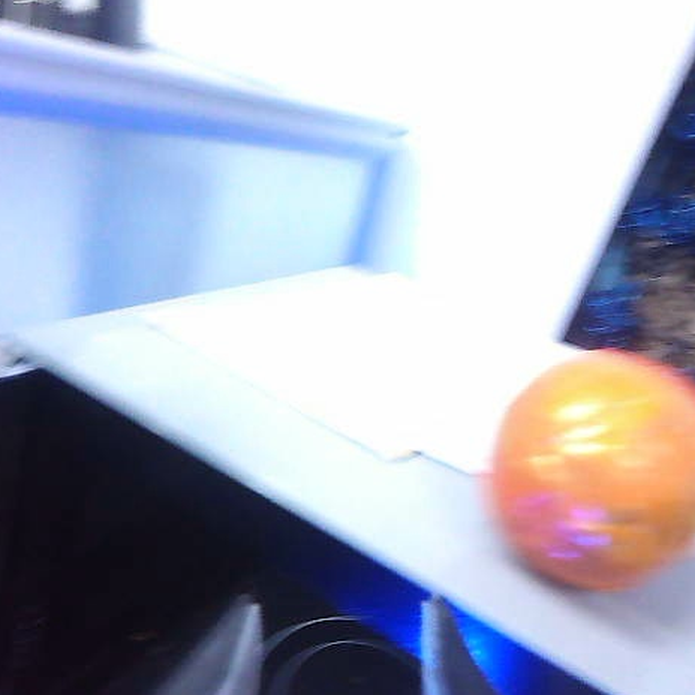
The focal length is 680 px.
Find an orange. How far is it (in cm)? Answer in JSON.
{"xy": [605, 465], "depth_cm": 19.4}
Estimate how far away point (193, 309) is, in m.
0.35
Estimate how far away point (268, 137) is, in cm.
61.2
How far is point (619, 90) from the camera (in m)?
0.72
